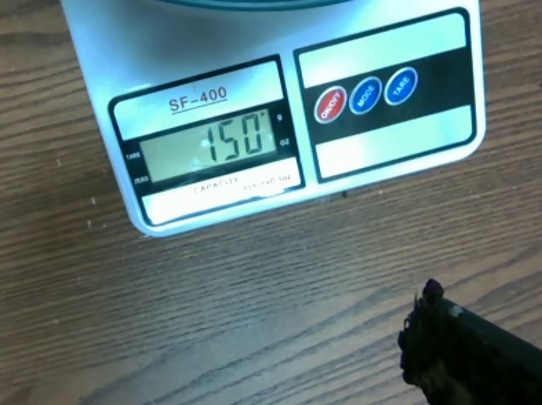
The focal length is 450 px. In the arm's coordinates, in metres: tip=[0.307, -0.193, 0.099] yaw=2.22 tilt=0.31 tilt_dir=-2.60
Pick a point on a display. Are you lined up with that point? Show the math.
Display: at (211, 143)
Going straight down, the gripper lands at: (196, 206)
Gap right in the picture ≈ 0.006 m
Gap up in the picture ≈ 0.027 m
Picture right, in the arm's axes = (cos(yaw), sin(yaw)) = (cos(2.22), sin(2.22)) = (-0.605, 0.797)
Picture up, in the arm's axes = (-sin(yaw), cos(yaw)) = (-0.797, -0.605)
Move = gap right · picture right + gap up · picture up = 0.006 · (-0.605, 0.797) + 0.027 · (-0.797, -0.605) = (-0.025, -0.012) m
New position = tip + move = (0.307, -0.193) + (-0.025, -0.012) = (0.282, -0.205) m
Distance to move = √((-0.025)² + (-0.012)²) = 0.028 m
Lined up (within 0.02 m)? 0.028 ≥ 0.02, so no
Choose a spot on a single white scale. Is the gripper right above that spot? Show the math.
Single white scale: at (384, 137)
Going straight down, the gripper lands at: (196, 206)
Gap right in the picture ≈ 0.077 m
Gap up in the picture ≈ 0.030 m
Picture right, in the arm's axes = (cos(yaw), sin(yaw)) = (cos(2.22), sin(2.22)) = (-0.605, 0.797)
Picture up, in the arm's axes = (-sin(yaw), cos(yaw)) = (-0.797, -0.605)
Move = gap right · picture right + gap up · picture up = 0.077 · (-0.605, 0.797) + 0.030 · (-0.797, -0.605) = (-0.070, 0.043) m
New position = tip + move = (0.307, -0.193) + (-0.070, 0.043) = (0.237, -0.150) m
Distance to move = √((-0.070)² + 0.043²) = 0.082 m
Lined up (within 0.02 m)? 0.082 ≥ 0.02, so no
